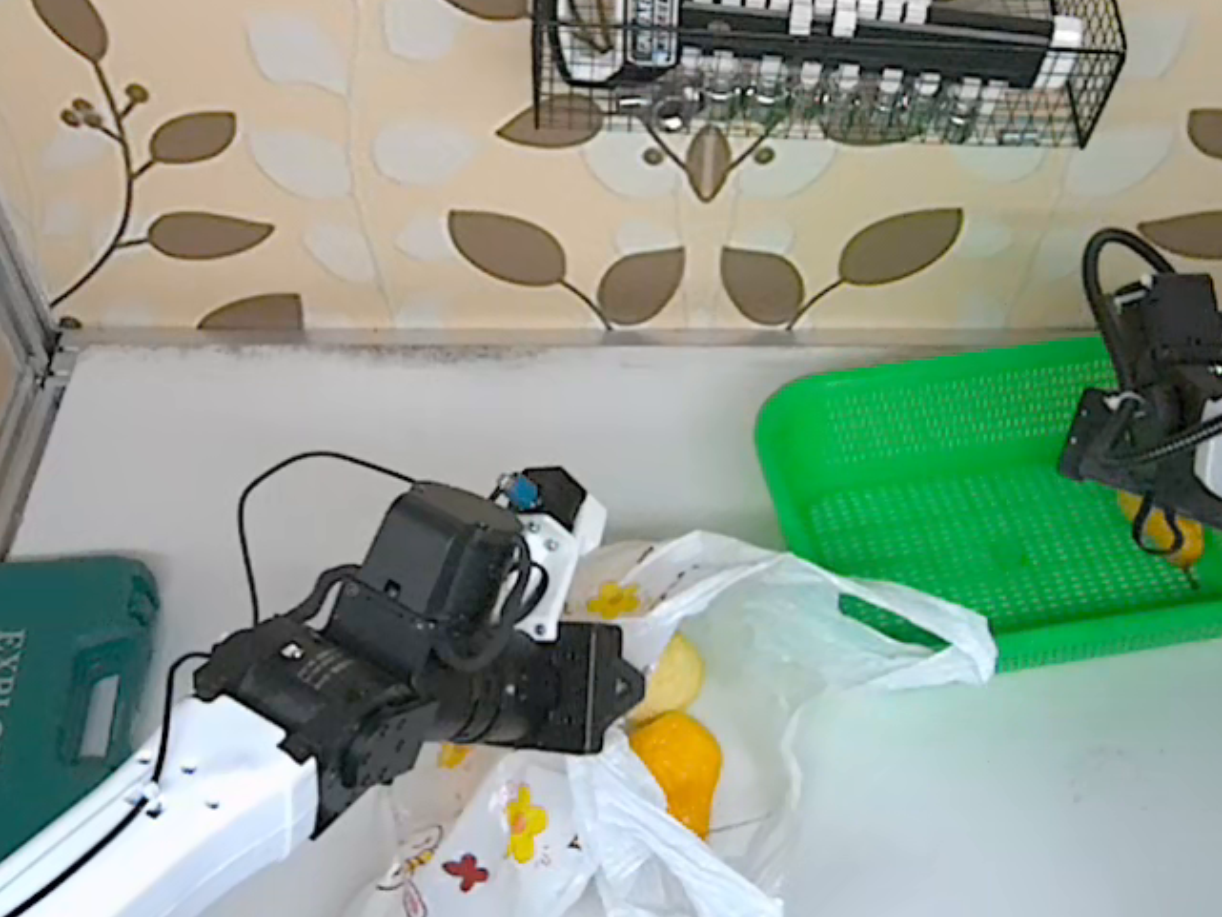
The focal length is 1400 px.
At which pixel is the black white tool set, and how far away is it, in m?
(631, 4), 0.855 m
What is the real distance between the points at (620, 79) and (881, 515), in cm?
41.0
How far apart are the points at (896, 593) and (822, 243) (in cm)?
44.9
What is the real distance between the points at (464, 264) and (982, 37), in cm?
51.9
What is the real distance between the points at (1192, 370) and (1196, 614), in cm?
21.0
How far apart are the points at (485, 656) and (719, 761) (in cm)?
34.5
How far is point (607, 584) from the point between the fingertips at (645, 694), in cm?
9.7
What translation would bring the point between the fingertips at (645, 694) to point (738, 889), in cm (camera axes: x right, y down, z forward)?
4.6, 8.5, -9.0
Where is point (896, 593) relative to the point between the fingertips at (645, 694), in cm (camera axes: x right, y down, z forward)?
15.2, -5.4, 4.2
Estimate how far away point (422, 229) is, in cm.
118.9
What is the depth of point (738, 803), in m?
0.949
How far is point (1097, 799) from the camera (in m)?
0.960
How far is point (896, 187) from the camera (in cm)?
115.0
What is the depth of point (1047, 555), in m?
1.088
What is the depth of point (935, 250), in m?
1.206
